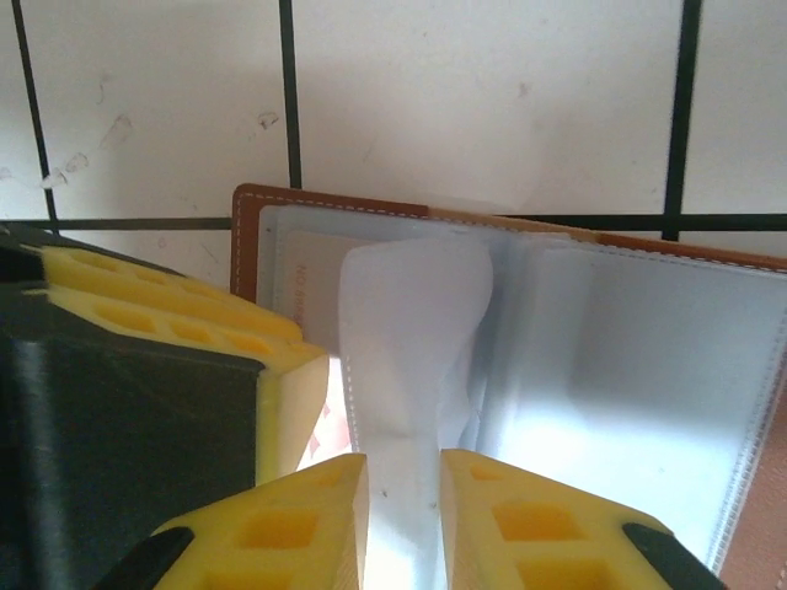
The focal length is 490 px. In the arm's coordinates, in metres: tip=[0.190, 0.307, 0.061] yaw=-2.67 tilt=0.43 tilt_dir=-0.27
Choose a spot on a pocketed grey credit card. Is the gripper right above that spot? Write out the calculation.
Pocketed grey credit card: at (312, 257)
Spot straight below the gripper: (411, 466)
Gap right in the image ≈ -0.036 m
Gap up in the image ≈ 0.040 m
Image right, in the arm's axes = (cos(yaw), sin(yaw)) = (cos(-2.67), sin(-2.67)) = (-0.891, -0.454)
Image up, in the arm's axes = (-sin(yaw), cos(yaw)) = (0.454, -0.891)
Move = gap right × image right + gap up × image up = -0.036 × (-0.891, -0.454) + 0.040 × (0.454, -0.891) = (0.050, -0.019) m
Goal = tip + move = (0.190, 0.307) + (0.050, -0.019) = (0.240, 0.288) m
Length of the move = √(0.050² + (-0.019)²) = 0.053 m
Lined up (within 0.02 m)? 0.053 ≥ 0.02, so no
